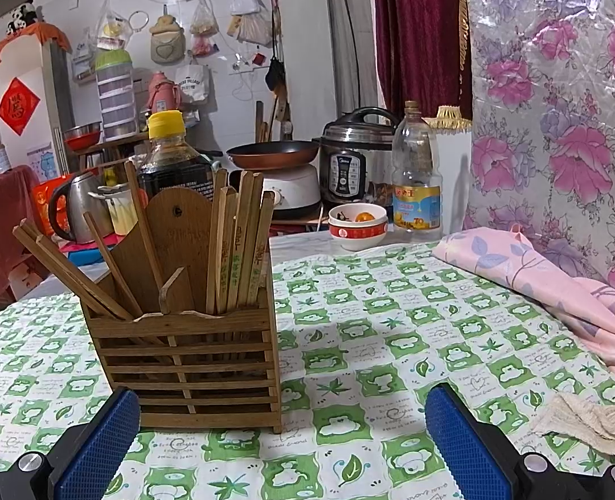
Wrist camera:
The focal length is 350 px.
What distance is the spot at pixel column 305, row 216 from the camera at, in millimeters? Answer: 924
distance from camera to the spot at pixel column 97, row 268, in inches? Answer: 29.1
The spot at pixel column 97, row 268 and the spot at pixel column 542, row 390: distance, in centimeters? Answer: 88.3
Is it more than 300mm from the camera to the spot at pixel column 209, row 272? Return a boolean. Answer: False
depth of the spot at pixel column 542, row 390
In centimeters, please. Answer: 26.1
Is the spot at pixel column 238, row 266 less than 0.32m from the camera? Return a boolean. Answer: True
